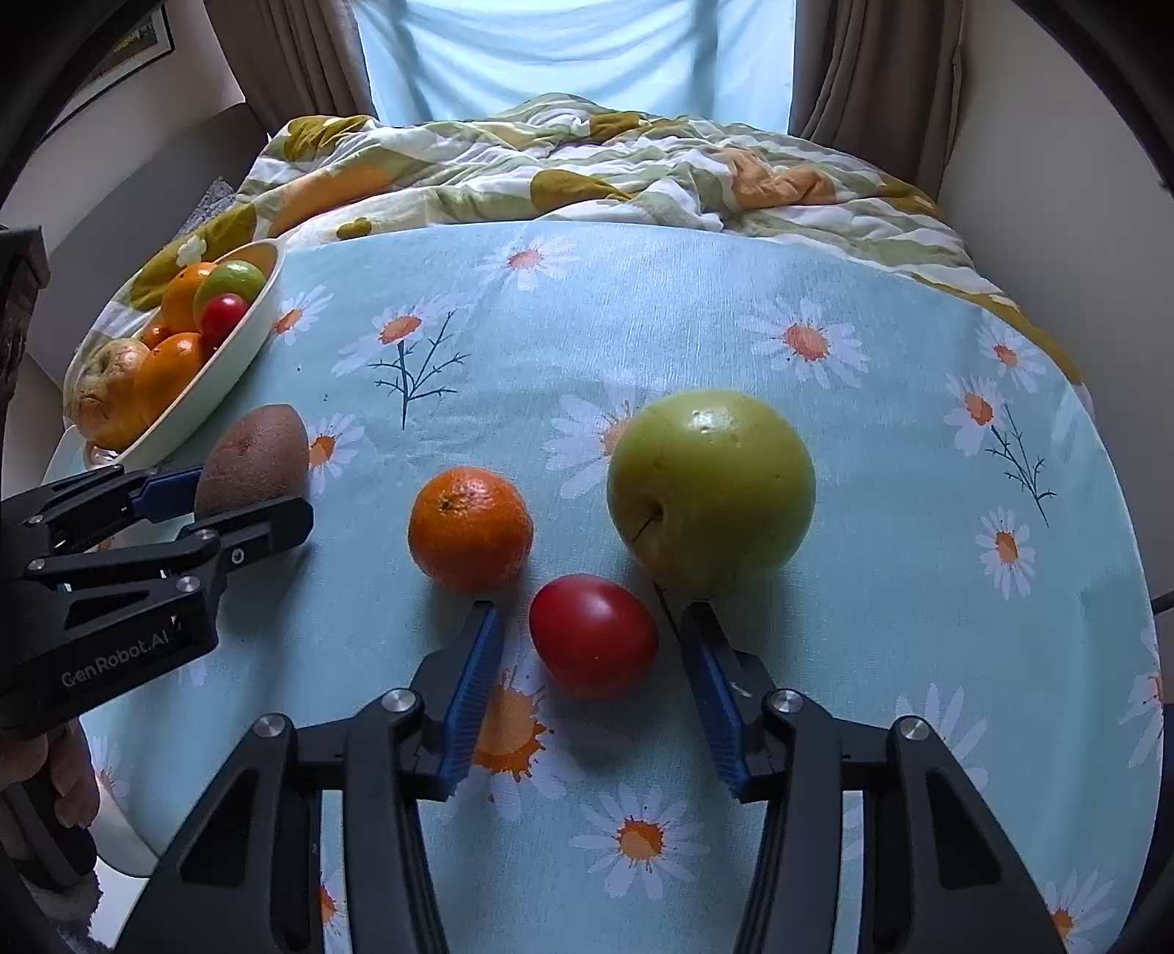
> Quick check: how far is the small red tomato at x=593, y=635 from the mandarin at x=470, y=529 in cm? A rough figure will do. Number only.
4
> In this image, is the small red tomato narrower than 1.5 centimeters?
No.
> Tell me the width of the mandarin in the real world. Give it in cm. A rough figure will do. Number only.
3
> I need to know which of the small red tomato and the kiwi is farther from the camera.
kiwi
> how far is the green apple at x=712, y=485 from the kiwi at x=254, y=452 in real life
Give it in cm. A rough figure will do. Number only.
15
